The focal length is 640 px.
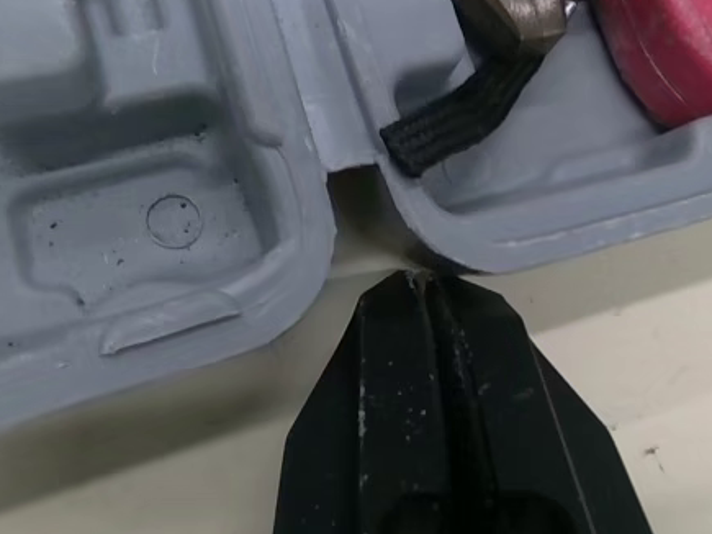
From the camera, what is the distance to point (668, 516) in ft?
0.347

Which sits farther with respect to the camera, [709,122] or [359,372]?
[709,122]

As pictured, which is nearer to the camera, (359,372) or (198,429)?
(359,372)

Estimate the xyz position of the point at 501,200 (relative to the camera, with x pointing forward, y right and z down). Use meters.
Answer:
(0.096, 0.022, -0.010)

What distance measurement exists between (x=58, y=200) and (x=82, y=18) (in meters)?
0.025

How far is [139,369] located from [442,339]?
0.118ft

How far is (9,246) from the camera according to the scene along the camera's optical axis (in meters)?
0.088

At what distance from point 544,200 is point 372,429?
0.045 meters

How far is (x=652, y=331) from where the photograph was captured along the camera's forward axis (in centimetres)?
11.0

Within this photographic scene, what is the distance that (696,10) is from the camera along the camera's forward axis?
0.315 ft

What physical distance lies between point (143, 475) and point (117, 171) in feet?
0.143

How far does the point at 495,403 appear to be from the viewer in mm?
65

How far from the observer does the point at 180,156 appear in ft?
0.300

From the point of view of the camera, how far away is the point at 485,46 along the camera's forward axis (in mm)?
98

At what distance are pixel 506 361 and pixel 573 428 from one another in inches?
0.40

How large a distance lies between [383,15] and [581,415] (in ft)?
0.193

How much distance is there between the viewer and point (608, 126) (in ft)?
0.363

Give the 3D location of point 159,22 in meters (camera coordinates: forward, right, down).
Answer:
(0.089, -0.028, -0.035)

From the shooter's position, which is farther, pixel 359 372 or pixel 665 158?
pixel 665 158

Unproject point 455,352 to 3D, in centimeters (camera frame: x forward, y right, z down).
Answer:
(7.4, 1.2, 1.0)

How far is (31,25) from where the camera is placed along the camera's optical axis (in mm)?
84
